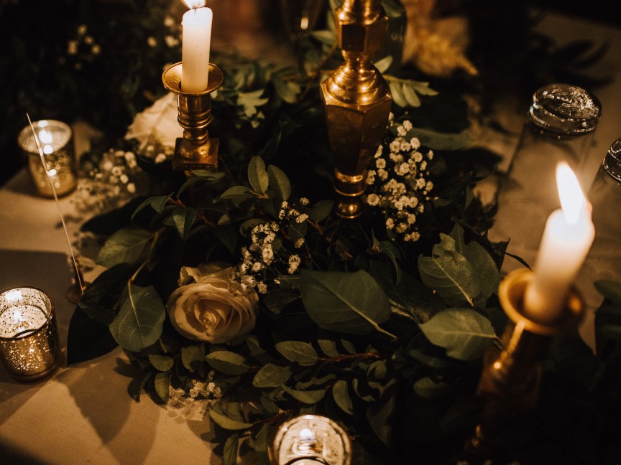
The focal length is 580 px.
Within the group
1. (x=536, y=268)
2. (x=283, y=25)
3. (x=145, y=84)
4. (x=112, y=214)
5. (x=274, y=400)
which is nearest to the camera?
(x=536, y=268)

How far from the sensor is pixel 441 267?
729 mm

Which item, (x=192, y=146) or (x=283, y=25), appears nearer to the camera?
(x=192, y=146)

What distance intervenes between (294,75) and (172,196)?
0.34m

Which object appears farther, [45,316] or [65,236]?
[65,236]

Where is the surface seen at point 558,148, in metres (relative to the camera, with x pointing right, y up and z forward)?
(0.44, 0.15, 1.06)

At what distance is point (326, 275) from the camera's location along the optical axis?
0.65m

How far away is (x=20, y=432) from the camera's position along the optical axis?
0.75 metres

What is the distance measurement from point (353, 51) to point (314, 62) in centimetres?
37

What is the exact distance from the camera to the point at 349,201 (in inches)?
31.8

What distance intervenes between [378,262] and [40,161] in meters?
0.67

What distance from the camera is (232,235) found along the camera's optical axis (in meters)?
0.77

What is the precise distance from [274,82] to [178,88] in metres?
0.28

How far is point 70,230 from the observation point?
3.38ft

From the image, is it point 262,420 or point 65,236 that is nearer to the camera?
point 262,420

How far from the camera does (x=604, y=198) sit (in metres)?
0.95

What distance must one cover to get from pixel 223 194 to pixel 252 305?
15 centimetres

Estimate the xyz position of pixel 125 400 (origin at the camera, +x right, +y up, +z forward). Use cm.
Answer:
(-26, -23, 79)

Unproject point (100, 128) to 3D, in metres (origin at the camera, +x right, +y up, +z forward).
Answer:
(-0.46, 0.23, 1.25)

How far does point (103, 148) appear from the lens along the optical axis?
3.72ft

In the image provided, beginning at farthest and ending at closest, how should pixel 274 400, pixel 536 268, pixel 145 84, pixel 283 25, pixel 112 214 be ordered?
1. pixel 283 25
2. pixel 145 84
3. pixel 112 214
4. pixel 274 400
5. pixel 536 268

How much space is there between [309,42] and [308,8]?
11.9 inches

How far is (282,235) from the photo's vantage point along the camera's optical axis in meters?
0.79
